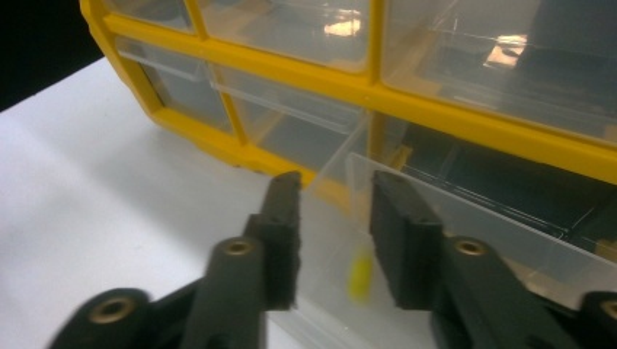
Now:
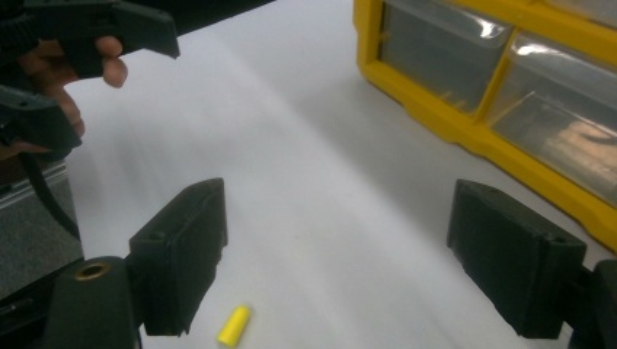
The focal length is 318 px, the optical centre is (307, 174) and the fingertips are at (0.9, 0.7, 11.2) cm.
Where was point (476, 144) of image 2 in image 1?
[246, 163]
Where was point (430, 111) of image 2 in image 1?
[208, 144]
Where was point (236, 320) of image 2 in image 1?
out of view
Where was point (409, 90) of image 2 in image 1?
[191, 129]
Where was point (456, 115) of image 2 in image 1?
[228, 142]
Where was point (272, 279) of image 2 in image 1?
out of view
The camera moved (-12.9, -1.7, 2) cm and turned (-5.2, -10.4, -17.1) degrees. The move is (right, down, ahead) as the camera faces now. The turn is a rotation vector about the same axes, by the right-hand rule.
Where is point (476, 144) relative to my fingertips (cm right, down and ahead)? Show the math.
In image 1: (246, 163)
Lens distortion: small
Corrected for the turn = (246, 163) rotated by (5.2, 10.4, 17.1) degrees = (313, 126)
Disparity in x = 313 - 476 = -163 px
Pixels from centre = 313 - 307 = 6 px
Depth = (focal length * move right - pixels from centre * move ahead) / disparity = (318 * (-12.9) - 6 * 2) / (-163) = (-4102.2 - 12) / (-163) = -4114.2 / (-163) = 25.2 cm
Right of the camera = (x - centre x) * depth / focal length = (476 - 307) * 25.2 / 318 = 13.4 cm
Down from the camera = (y - centre y) * depth / focal length = (144 - 174) * 25.2 / 318 = -2.4 cm
From the fingertips = (right, down, depth) - fingertips = (13.4, -2.4, 25.2) - (0.9, 0.7, 11.2) = (12.5, -3.1, 14.0) cm
If I closed now, would that point be between the fingertips? no
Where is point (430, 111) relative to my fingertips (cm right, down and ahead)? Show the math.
In image 1: (208, 144)
Lens distortion: small
Corrected for the turn = (208, 144) rotated by (5.2, 10.4, 17.1) degrees = (284, 98)
Disparity in x = 284 - 430 = -146 px
Pixels from centre = 284 - 307 = -23 px
Depth = (focal length * move right - pixels from centre * move ahead) / disparity = (318 * (-12.9) - (-23) * 2) / (-146) = (-4102.2 - (-46)) / (-146) = -4056.2 / (-146) = 27.8 cm
Right of the camera = (x - centre x) * depth / focal length = (430 - 307) * 27.8 / 318 = 10.8 cm
Down from the camera = (y - centre y) * depth / focal length = (111 - 174) * 27.8 / 318 = -5.5 cm
From the fingertips = (right, down, depth) - fingertips = (10.8, -5.5, 27.8) - (0.9, 0.7, 11.2) = (9.9, -6.2, 16.6) cm
If I closed now, would that point be between the fingertips? no
